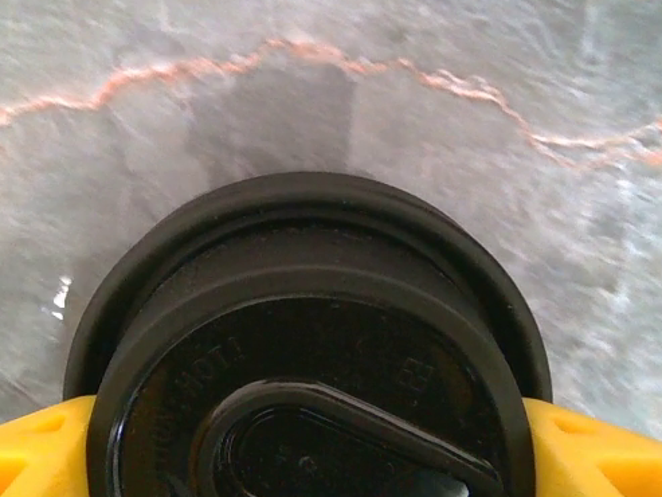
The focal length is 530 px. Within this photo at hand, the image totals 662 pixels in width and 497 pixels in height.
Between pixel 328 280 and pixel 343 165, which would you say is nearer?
pixel 328 280

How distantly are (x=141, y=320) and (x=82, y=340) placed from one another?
20 mm

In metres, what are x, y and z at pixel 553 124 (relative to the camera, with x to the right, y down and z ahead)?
(0.041, -0.023, 0.099)

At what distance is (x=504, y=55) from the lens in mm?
95

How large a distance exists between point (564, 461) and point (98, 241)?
0.082m

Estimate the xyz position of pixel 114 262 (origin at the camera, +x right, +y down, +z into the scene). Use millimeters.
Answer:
(-40, 3, 95)

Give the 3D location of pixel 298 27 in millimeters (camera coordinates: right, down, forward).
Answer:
(-6, -38, 90)

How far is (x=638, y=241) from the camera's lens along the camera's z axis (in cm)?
10.6

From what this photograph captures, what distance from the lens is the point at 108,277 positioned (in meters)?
0.088

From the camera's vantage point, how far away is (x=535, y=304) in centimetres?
10.7

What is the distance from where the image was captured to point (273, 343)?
7.6 centimetres

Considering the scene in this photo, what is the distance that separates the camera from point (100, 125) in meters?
0.090

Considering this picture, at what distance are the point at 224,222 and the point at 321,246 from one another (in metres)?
0.018

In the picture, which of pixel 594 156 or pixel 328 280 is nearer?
pixel 328 280

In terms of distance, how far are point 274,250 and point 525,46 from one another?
59 mm

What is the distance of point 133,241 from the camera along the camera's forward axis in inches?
3.73

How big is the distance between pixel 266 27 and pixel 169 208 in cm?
3.6

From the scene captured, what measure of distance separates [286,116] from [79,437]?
62mm

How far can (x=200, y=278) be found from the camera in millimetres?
77

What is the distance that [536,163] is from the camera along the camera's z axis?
0.100 m
